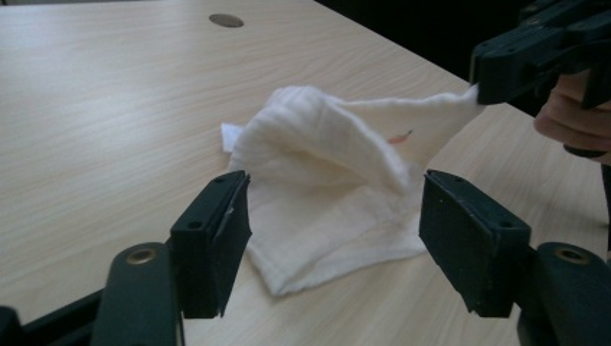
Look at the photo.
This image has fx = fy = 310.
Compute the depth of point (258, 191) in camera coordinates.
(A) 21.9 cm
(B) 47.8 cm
A
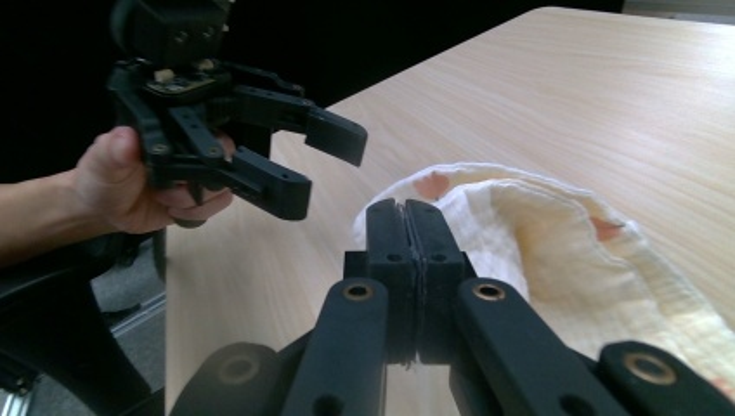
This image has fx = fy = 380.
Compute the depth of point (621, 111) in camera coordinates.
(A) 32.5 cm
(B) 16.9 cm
A
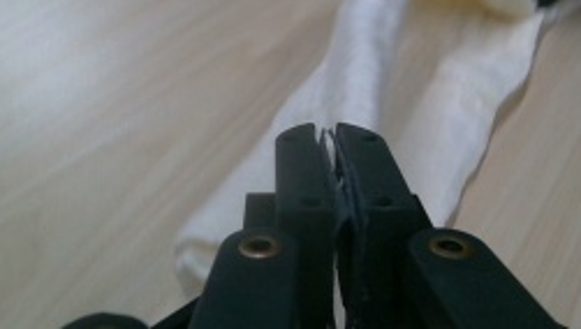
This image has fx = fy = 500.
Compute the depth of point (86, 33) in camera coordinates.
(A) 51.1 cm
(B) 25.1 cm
B
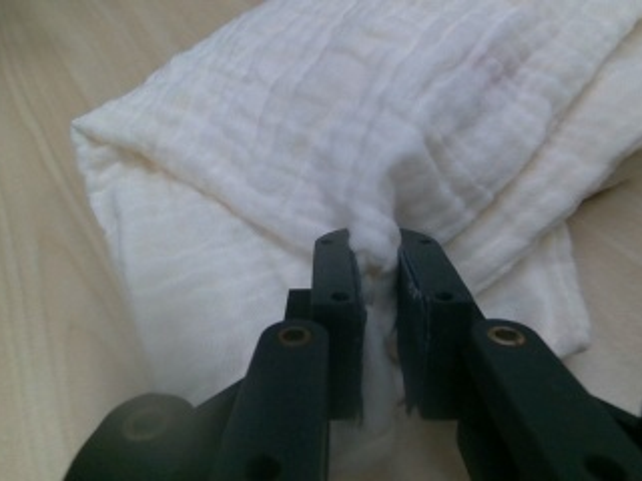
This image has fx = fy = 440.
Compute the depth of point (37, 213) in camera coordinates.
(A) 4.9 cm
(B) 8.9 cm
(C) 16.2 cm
C
